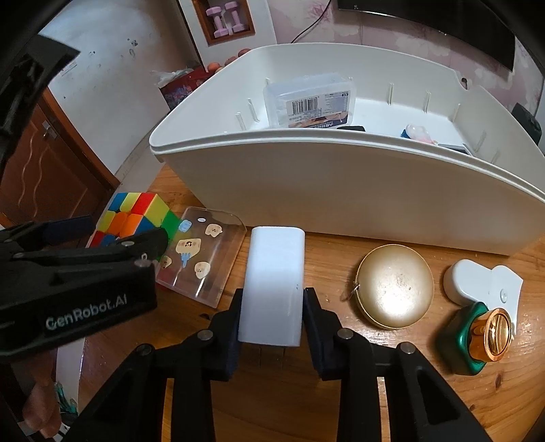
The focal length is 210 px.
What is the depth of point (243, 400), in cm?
10.2
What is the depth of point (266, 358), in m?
0.113
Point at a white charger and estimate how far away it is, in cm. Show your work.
Position in the image: (271, 309)
Endpoints: (244, 282), (303, 288)
Size in pixels = sqrt((303 - 244)^2 + (288 - 282)^2) = 59 px
Physical size ≈ 2.6 cm
Depth = focal length * physical size / size in pixels = 210 * 2.6 / 59 = 9.3 cm
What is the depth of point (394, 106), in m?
0.215
